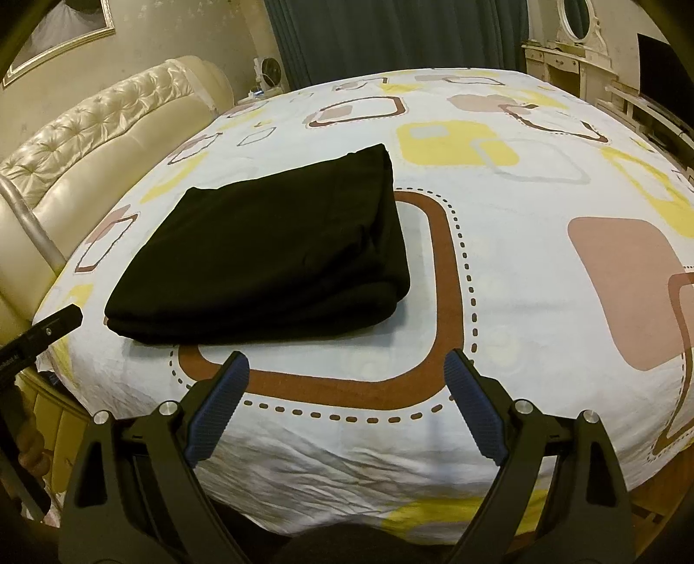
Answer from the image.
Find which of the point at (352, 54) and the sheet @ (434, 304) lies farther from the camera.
The point at (352, 54).
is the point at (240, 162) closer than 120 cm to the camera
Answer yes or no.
Yes.
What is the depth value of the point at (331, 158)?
39.7 cm.
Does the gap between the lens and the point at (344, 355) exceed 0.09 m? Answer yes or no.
Yes.
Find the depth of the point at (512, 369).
13.8 cm.
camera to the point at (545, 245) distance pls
19.2 cm.
